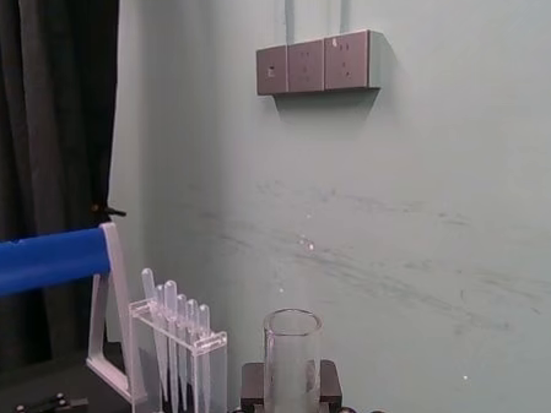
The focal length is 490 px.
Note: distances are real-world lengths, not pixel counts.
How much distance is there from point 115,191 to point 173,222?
0.359m

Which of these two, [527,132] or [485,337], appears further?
[485,337]

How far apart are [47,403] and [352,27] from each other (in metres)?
0.696

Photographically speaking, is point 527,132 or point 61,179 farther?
point 61,179

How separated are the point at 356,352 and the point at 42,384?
1.778 ft

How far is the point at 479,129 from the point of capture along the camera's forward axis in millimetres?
665

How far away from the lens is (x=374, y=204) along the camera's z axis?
806 mm

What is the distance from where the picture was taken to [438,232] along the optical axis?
2.380 ft

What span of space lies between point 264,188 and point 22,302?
0.611m

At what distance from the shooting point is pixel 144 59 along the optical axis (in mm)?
1325

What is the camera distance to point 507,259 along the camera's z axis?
0.656 m

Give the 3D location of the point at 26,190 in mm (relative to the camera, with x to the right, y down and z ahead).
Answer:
(-552, -36, 1049)

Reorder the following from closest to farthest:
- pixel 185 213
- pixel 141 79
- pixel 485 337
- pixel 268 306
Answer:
pixel 485 337 < pixel 268 306 < pixel 185 213 < pixel 141 79

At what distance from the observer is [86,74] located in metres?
1.155

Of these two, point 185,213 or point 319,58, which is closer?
point 319,58

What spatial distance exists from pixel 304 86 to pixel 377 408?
580mm

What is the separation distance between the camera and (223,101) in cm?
107.8

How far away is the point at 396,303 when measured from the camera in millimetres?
796

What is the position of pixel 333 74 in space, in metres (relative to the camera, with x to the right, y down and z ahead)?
(0.094, -0.217, 0.792)

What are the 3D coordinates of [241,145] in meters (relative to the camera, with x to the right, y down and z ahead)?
(-0.075, -0.133, 1.051)

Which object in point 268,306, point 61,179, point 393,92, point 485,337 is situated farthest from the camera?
point 268,306

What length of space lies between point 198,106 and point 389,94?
1.768ft

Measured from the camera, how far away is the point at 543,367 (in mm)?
636
